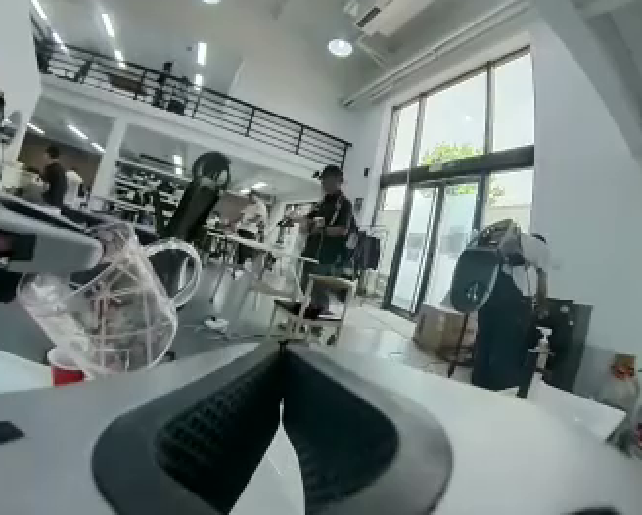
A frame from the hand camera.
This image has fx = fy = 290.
Point (261, 55) is how far from point (368, 261) in centimetres? Round it. -> About 542 centimetres.
what is distance between point (370, 292) and point (345, 93)
Use centimetres. Round it. -> About 512 centimetres.
Looking at this photo, what's the depth of point (114, 79) in centimetres? Round it. -> About 470 centimetres.
Would you say point (449, 249) is behind point (368, 261), depth-wise, from the camera's view? Return a boolean. -> False
Please report the distance between the lens and point (261, 55). Use centimetres. Round it. -> About 587 centimetres.
what's the real distance point (114, 79) to point (449, 249)
Use centimetres. Round it. -> About 751 centimetres.
How far is point (370, 292) from where the picture was taken in centimetres? Round it. -> About 618 centimetres.
Camera distance of point (345, 93) in centimetres? Round it. -> About 700 centimetres.
